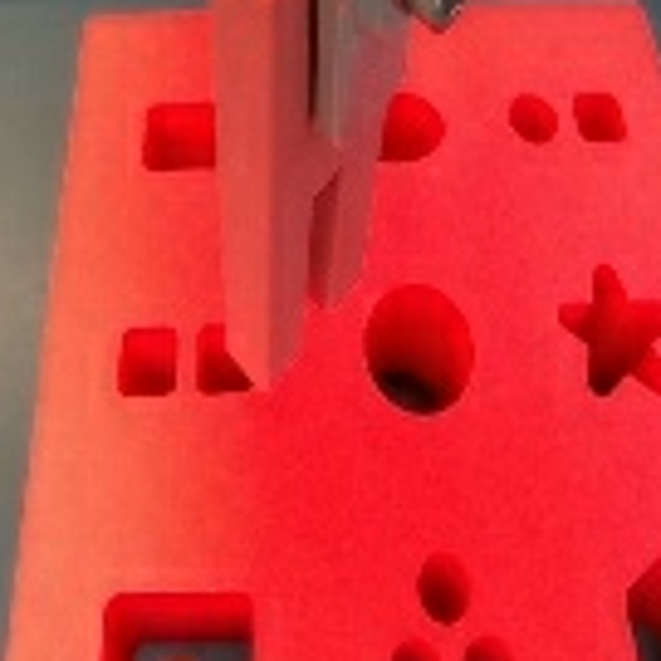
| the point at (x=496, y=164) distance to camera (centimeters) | 28.1 |
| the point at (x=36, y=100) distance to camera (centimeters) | 34.3 |
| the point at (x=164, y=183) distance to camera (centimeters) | 27.0 |
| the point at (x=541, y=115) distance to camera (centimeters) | 29.8 |
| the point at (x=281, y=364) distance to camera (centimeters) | 19.0 |
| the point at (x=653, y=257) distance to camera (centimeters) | 27.1 |
